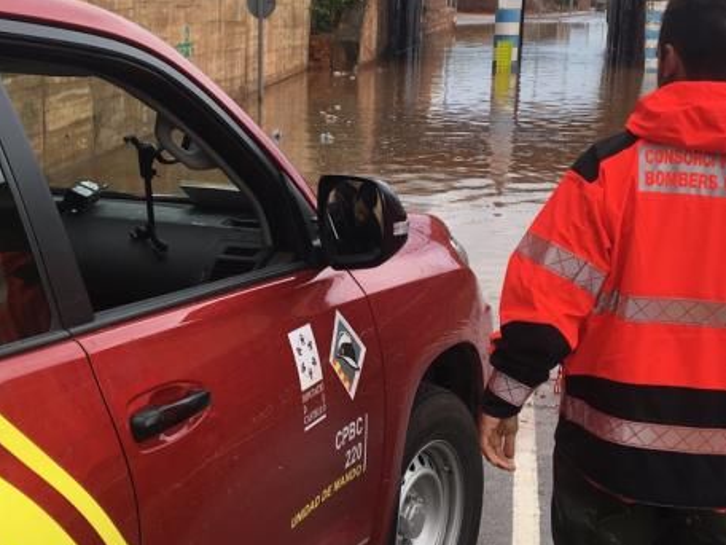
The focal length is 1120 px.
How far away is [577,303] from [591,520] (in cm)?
53

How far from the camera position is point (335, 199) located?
8.54 feet

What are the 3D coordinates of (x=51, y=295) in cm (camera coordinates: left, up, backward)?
(52, -4, -184)

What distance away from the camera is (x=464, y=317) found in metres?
3.41

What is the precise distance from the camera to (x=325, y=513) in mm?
2562

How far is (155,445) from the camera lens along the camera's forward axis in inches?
74.0

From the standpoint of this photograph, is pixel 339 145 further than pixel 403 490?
Yes

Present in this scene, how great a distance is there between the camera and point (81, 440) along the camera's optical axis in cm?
172

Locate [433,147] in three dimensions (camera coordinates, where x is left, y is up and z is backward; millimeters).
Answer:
(-1173, 2091, -19018)

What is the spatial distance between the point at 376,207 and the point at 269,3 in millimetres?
17701

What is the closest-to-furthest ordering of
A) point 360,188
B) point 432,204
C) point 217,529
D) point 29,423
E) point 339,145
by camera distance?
1. point 29,423
2. point 217,529
3. point 360,188
4. point 432,204
5. point 339,145

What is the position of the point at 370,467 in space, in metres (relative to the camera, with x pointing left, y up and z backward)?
(-0.02, -0.48, -2.78)

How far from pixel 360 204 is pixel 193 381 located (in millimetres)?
722

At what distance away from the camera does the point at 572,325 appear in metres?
2.28

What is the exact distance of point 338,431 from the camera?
2.58 m

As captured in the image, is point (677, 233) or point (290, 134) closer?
point (677, 233)

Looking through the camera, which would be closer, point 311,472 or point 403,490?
point 311,472

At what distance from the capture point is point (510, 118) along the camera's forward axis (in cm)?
2414

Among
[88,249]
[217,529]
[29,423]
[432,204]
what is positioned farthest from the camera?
[432,204]

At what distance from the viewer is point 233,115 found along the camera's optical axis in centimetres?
251

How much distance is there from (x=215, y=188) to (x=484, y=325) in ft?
3.24

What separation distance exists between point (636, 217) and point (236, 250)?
41.0 inches

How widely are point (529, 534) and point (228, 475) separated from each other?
247 centimetres
